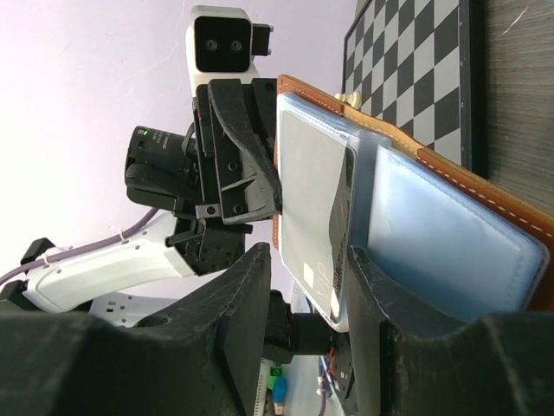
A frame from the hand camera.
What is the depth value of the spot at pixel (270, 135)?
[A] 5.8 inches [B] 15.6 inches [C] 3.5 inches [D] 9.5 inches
[D]
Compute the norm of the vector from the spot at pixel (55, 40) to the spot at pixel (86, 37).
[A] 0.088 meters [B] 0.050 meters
[B]
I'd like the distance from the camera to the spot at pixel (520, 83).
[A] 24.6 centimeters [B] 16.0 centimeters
[A]
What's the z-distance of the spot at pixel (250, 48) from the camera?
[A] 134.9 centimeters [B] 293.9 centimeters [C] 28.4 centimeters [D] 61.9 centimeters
[C]
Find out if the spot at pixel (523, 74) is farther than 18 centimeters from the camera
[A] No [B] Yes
[B]
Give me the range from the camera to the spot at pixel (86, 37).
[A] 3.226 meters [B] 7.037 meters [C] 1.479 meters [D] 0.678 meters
[D]
